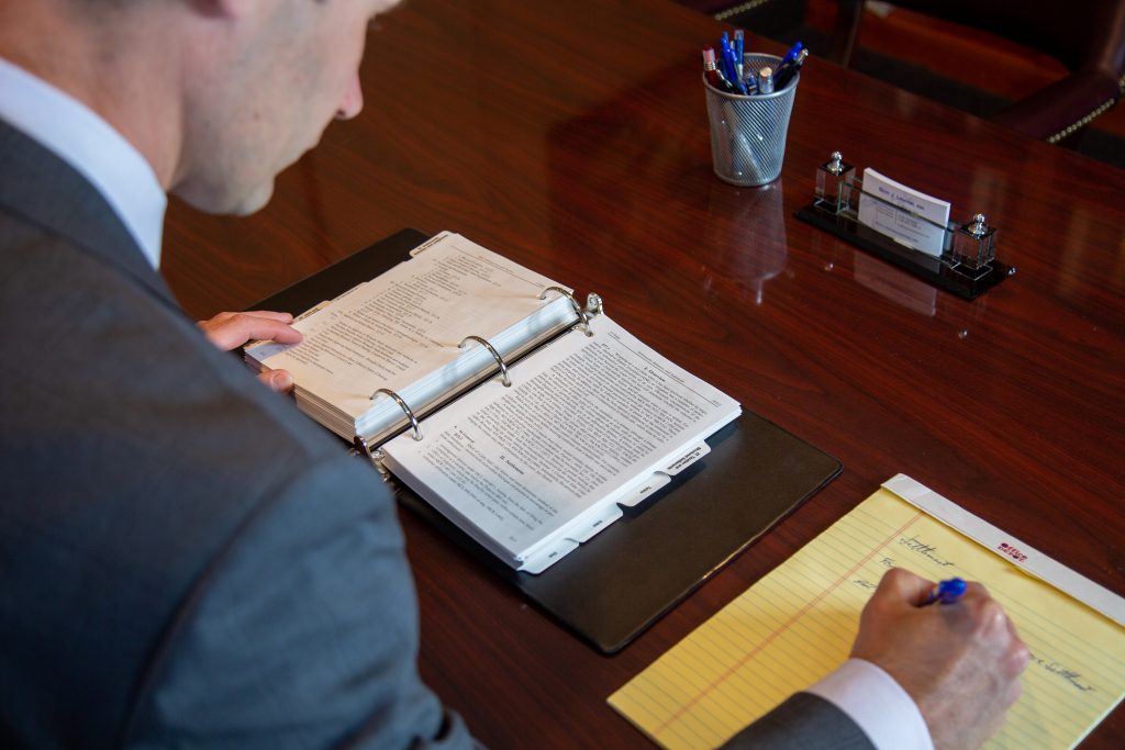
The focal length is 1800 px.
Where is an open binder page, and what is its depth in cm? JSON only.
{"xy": [561, 443], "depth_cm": 118.7}
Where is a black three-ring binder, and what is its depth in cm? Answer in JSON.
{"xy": [646, 530], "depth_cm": 114.8}
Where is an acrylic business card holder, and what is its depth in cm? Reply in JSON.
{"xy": [943, 269], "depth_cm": 133.1}
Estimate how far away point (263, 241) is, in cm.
146.7
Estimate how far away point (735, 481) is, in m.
1.18
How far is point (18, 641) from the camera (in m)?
0.91
